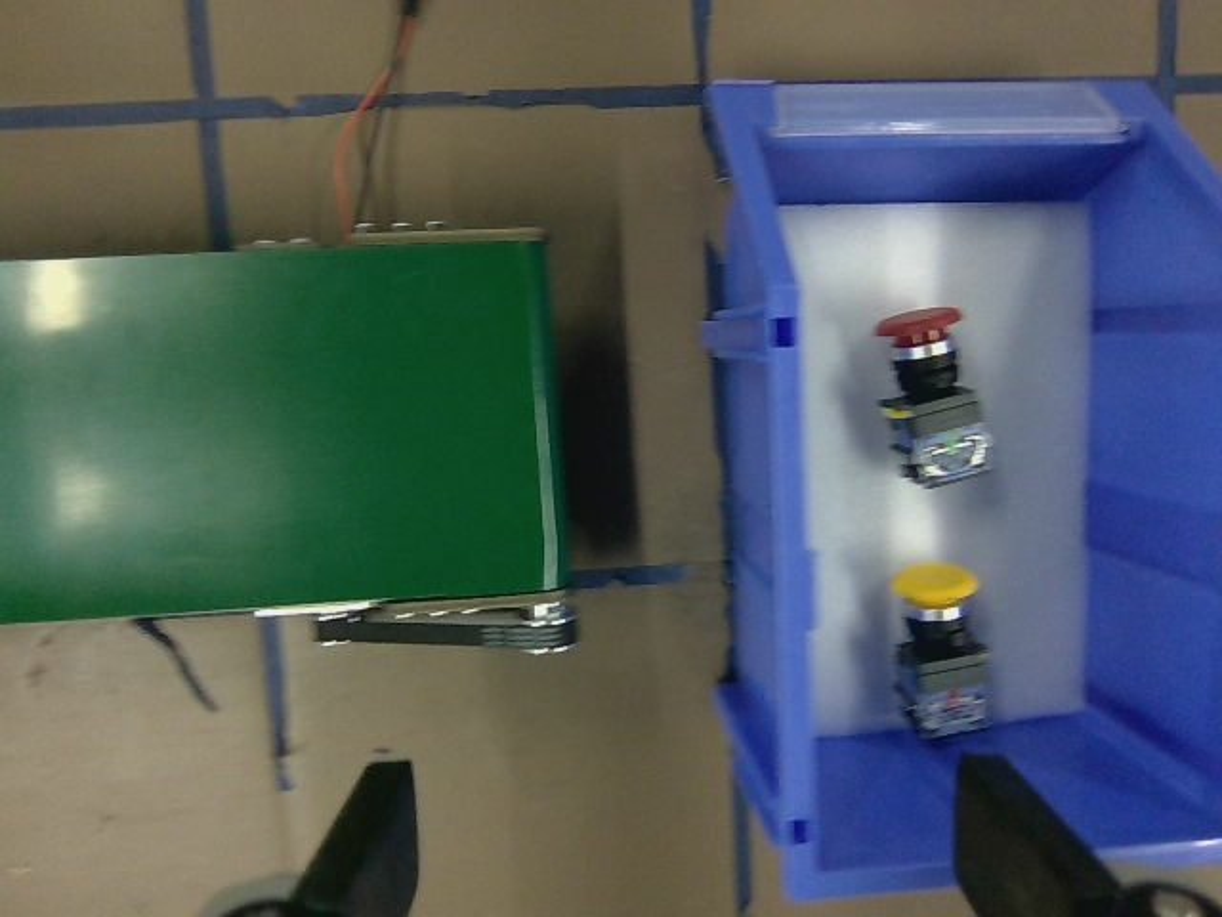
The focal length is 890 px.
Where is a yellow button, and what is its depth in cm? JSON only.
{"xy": [927, 583], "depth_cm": 42.0}
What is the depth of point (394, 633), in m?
0.402
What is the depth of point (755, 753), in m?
0.392
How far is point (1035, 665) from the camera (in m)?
0.450
